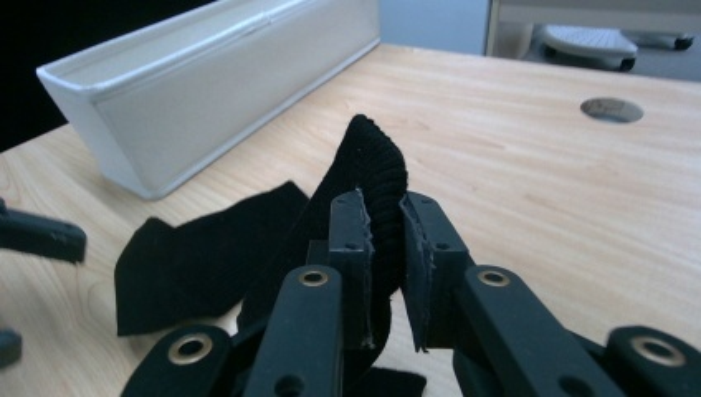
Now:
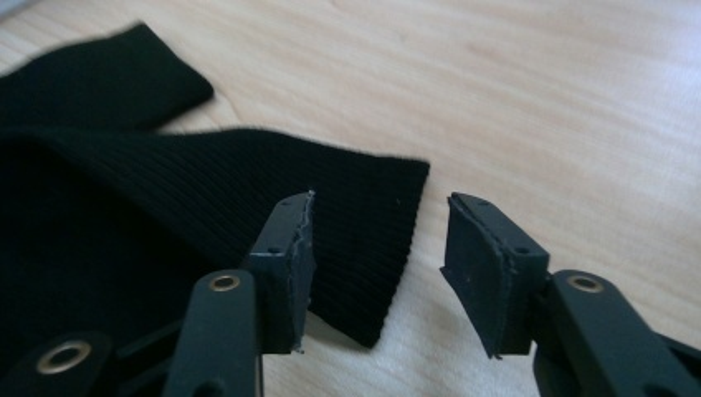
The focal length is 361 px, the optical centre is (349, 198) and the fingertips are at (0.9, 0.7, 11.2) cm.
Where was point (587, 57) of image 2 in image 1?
[624, 204]
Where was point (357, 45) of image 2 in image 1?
[441, 195]
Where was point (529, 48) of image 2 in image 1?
[575, 197]
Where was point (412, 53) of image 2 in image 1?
[483, 202]
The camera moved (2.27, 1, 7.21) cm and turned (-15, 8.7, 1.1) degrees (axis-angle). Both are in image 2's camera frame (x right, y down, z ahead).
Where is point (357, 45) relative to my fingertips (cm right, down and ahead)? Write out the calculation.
In image 1: (441, 195)
Lens distortion: small
Without the rotation = (441, 195) rotated by (15, -8.7, -1.1) degrees = (385, 98)
Parallax in y = 98 - 45 = 53 px
Pixels from centre = 98 - 198 = -100 px
Depth = (focal length × move down - pixels from centre × move ahead) / parallax = (361 × 1 - (-100) × 7.21) / 53 = (361 - (-721)) / 53 = 1082 / 53 = 20.4 cm
Right of the camera = (x - centre x) × depth / focal length = (357 - 349) × 20.4 / 361 = 0.5 cm
Down from the camera = (y - centre y) × depth / focal length = (45 - 198) × 20.4 / 361 = -8.6 cm
Offset = (right, down, depth) - fingertips = (0.5, -8.6, 20.4) - (0.9, 0.7, 11.2) = (-0.4, -9.3, 9.2) cm
Would the fingertips close on that exact spot? no
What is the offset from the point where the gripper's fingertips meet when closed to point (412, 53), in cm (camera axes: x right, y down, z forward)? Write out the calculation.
In image 1: (483, 202)
Lens distortion: small
Without the rotation = (483, 202) rotated by (15, -8.7, -1.1) degrees = (426, 105)
Parallax in y = 105 - 53 = 52 px
Pixels from centre = 105 - 198 = -93 px
Depth = (focal length × move down - pixels from centre × move ahead) / parallax = (361 × 1 - (-93) × 7.21) / 52 = (361 - (-670.53)) / 52 = 1031.53 / 52 = 19.8 cm
Right of the camera = (x - centre x) × depth / focal length = (412 - 349) × 19.8 / 361 = 3.5 cm
Down from the camera = (y - centre y) × depth / focal length = (53 - 198) × 19.8 / 361 = -8.0 cm
Offset = (right, down, depth) - fingertips = (3.5, -8.0, 19.8) - (0.9, 0.7, 11.2) = (2.6, -8.7, 8.6) cm
Would the fingertips close on that exact spot? no
